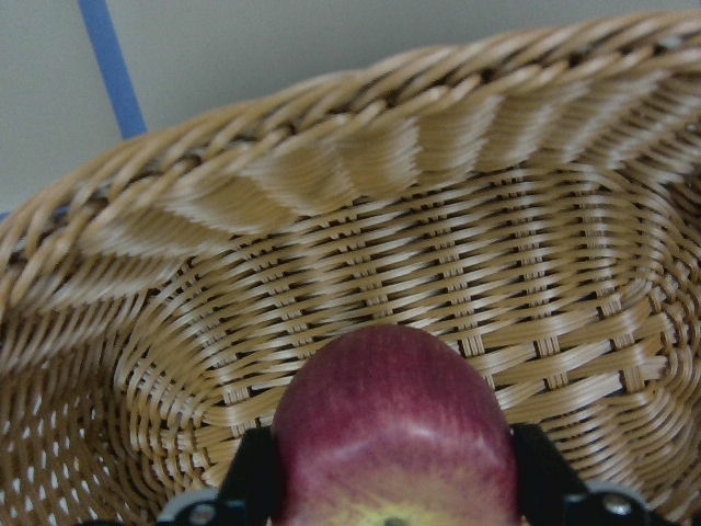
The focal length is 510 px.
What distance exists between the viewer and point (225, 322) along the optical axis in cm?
20.6

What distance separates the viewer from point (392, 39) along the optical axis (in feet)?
0.653

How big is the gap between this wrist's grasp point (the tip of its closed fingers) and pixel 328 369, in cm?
3.4

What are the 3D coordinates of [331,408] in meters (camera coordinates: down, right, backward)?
(0.040, -0.006, -0.140)

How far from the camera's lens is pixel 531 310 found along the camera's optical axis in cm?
20.8

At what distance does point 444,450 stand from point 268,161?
0.090 metres

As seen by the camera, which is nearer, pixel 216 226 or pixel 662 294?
pixel 216 226

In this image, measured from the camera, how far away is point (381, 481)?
0.131 metres

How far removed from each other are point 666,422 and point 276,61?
0.225 meters

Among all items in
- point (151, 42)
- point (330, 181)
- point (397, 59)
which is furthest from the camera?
point (151, 42)

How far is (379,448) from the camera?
132 millimetres

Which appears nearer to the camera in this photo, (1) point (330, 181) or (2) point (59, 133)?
(1) point (330, 181)

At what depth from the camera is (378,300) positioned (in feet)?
0.674

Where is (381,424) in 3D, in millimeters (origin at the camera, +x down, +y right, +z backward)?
(43, 8, -134)

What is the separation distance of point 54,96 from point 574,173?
204mm

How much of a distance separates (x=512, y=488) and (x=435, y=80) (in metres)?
0.110

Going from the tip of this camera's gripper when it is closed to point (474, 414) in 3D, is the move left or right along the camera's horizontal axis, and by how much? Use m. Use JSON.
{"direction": "right", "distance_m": 0.022}

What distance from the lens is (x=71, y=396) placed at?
0.654 feet

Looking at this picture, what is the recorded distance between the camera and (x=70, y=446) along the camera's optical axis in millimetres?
202

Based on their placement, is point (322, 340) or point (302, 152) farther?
point (322, 340)

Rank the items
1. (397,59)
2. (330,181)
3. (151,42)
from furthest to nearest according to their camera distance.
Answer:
(151,42)
(330,181)
(397,59)

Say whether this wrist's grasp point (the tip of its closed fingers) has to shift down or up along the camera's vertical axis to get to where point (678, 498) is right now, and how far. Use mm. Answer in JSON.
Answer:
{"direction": "down", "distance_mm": 48}

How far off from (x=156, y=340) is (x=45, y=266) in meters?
0.074

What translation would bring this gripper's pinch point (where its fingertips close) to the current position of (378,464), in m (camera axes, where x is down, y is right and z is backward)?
(-0.006, -0.005, 0.029)

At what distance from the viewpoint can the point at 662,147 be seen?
7.43 inches

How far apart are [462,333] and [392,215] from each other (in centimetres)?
5.6

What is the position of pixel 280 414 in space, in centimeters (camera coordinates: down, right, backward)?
(4.5, -2.1, -15.1)
